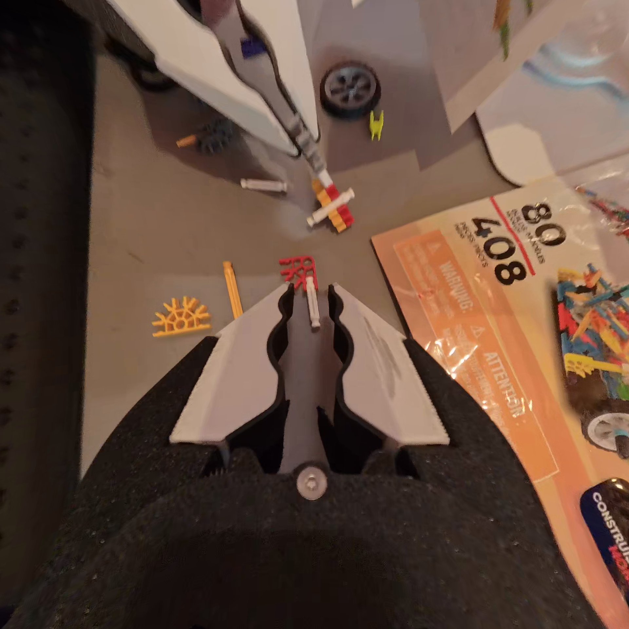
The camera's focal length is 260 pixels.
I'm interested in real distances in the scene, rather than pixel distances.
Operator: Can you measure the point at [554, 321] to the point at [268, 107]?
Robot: 0.193 m
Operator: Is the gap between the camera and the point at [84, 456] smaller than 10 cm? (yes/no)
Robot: no
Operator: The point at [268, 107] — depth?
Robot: 0.116 m
